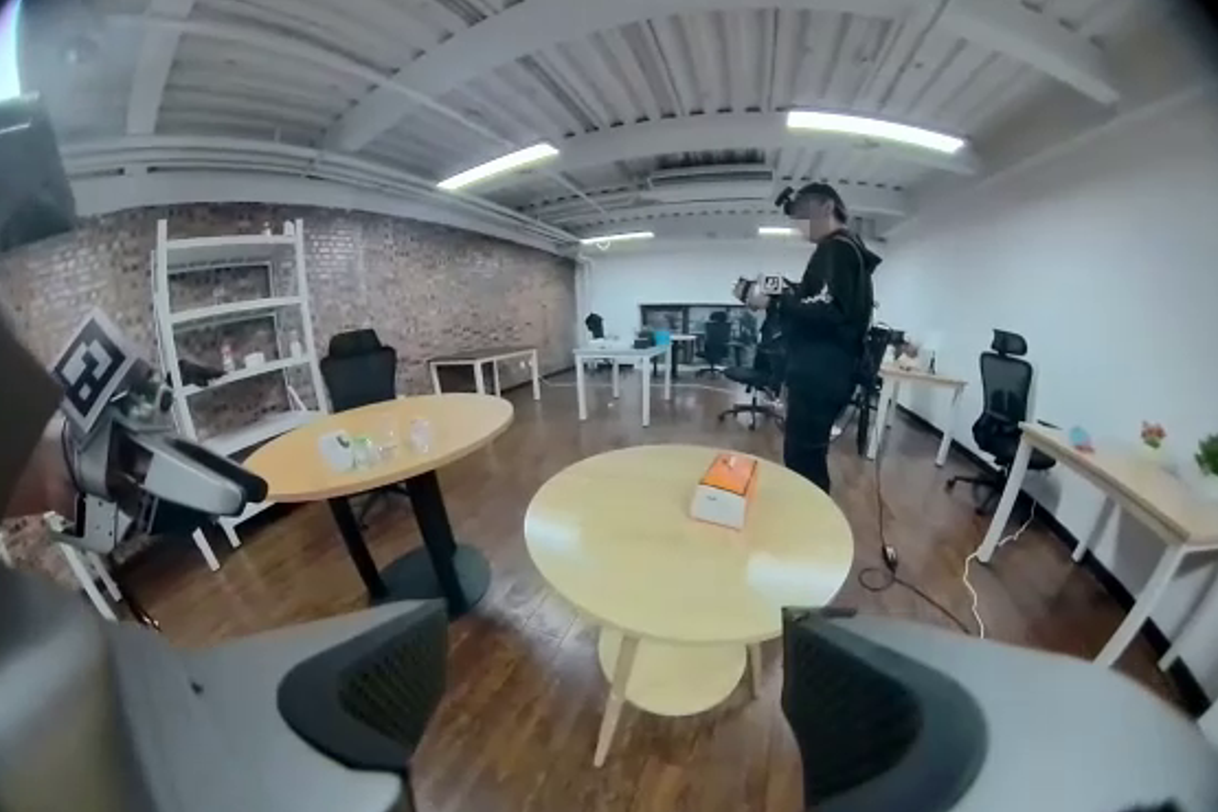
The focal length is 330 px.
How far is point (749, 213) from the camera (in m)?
4.560
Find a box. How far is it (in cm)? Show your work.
Location: (723, 494)
Opposite edges: (701, 481), (752, 496)
Span in pixels = sqrt((752 - 701)^2 + (496 - 481)^2) = 53 px
Physical span: about 8.4 cm
Depth = focal length * physical span / span in pixels = 330 * 8.4 / 53 = 52.3 cm
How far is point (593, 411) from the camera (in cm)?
385.1
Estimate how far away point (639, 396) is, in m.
4.495
